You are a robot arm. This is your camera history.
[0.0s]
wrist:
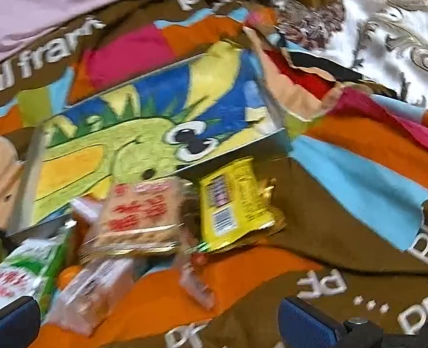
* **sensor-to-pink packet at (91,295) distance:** 9.9 in.
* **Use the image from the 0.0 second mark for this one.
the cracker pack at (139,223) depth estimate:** 11.2 in.
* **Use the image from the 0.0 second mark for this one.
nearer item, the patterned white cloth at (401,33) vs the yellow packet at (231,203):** The yellow packet.
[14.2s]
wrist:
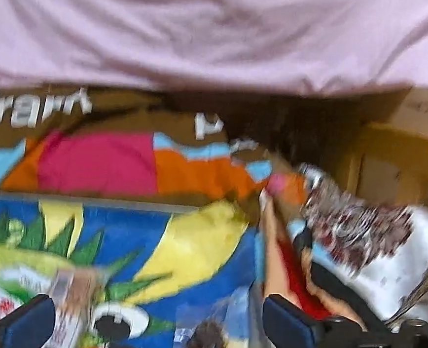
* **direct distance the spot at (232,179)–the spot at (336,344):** 15.0 in.
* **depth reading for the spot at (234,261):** 13.2 in.
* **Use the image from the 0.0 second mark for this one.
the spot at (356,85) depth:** 13.0 in.
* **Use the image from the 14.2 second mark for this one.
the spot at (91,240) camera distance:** 14.3 in.
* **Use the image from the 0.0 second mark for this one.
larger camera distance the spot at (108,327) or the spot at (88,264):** The spot at (88,264).
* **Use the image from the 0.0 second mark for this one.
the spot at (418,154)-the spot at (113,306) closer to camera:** The spot at (418,154).
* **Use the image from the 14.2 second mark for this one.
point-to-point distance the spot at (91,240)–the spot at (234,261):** 5.9 in.
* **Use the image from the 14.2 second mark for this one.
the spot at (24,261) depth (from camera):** 12.7 in.
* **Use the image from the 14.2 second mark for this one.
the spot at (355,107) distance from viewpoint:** 23.5 in.
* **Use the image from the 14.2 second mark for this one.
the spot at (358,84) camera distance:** 20.0 in.
